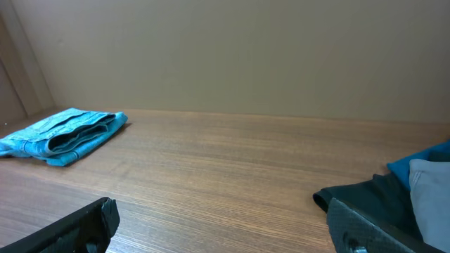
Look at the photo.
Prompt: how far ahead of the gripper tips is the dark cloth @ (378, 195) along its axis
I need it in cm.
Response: Approximately 18.4 cm.

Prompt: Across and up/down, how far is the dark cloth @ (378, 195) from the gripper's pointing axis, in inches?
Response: 8.8 in to the right; 6.1 in down.

